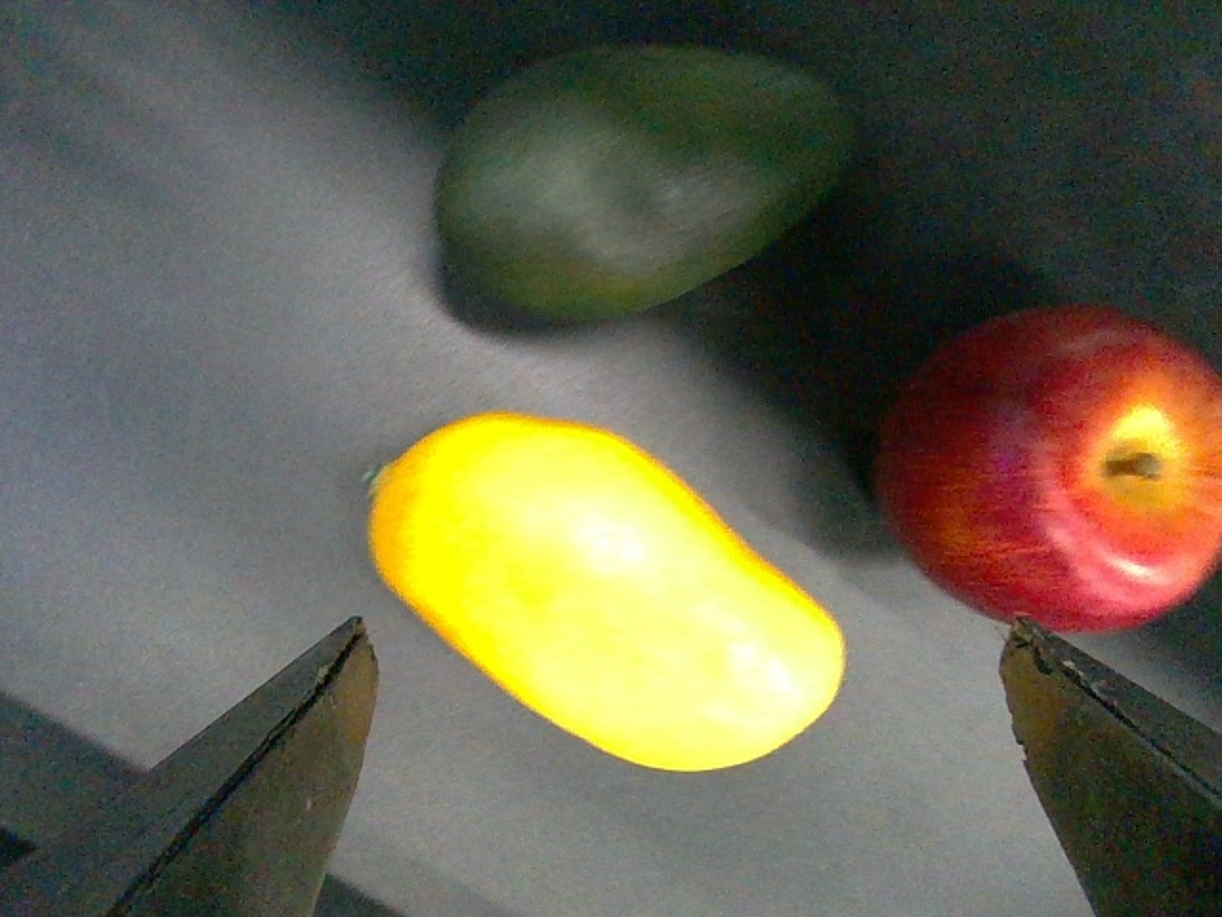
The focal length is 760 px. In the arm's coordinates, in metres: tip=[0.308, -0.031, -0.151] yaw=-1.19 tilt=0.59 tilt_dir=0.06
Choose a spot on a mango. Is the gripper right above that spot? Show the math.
Mango: pixel (602, 583)
Spot straight below the gripper: (588, 582)
Error right in the image ~ 0.003 m
Error up in the image ~ 0.000 m
Image right, in the arm's axes = (cos(yaw), sin(yaw)) = (cos(-1.19), sin(-1.19)) = (0.372, -0.928)
Image up, in the arm's axes = (-sin(yaw), cos(yaw)) = (0.928, 0.372)
Move = error right * image right + error up * image up = 0.003 * (0.372, -0.928) + 0.000 * (0.928, 0.372) = (0.001, -0.003) m
Goal = tip + move = (0.308, -0.031) + (0.001, -0.003) = (0.309, -0.034) m
Length of the move = sqrt(0.001**2 + (-0.003)**2) = 0.003 m
Lined up (within 0.02 m)? 0.003 < 0.02, so yes
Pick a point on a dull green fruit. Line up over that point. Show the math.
Dull green fruit: pixel (640, 172)
Spot straight below the gripper: (588, 582)
Error right in the image ~ 0.007 m
Error up in the image ~ 0.081 m
Image right, in the arm's axes = (cos(yaw), sin(yaw)) = (cos(-1.19), sin(-1.19)) = (0.372, -0.928)
Image up, in the arm's axes = (-sin(yaw), cos(yaw)) = (0.928, 0.372)
Move = error right * image right + error up * image up = 0.007 * (0.372, -0.928) + 0.081 * (0.928, 0.372) = (0.078, 0.024) m
Goal = tip + move = (0.308, -0.031) + (0.078, 0.024) = (0.386, -0.007) m
Length of the move = sqrt(0.078**2 + 0.024**2) = 0.082 m
Lined up already (within 0.02 m)? 0.082 >= 0.02, so no
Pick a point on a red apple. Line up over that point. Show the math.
Red apple: pixel (1060, 469)
Spot straight below the gripper: (588, 582)
Error right in the image ~ 0.095 m
Error up in the image ~ 0.025 m
Image right, in the arm's axes = (cos(yaw), sin(yaw)) = (cos(-1.19), sin(-1.19)) = (0.372, -0.928)
Image up, in the arm's axes = (-sin(yaw), cos(yaw)) = (0.928, 0.372)
Move = error right * image right + error up * image up = 0.095 * (0.372, -0.928) + 0.025 * (0.928, 0.372) = (0.059, -0.079) m
Goal = tip + move = (0.308, -0.031) + (0.059, -0.079) = (0.367, -0.110) m
Length of the move = sqrt(0.059**2 + (-0.079)**2) = 0.099 m
Lined up already (within 0.02 m)? 0.099 >= 0.02, so no
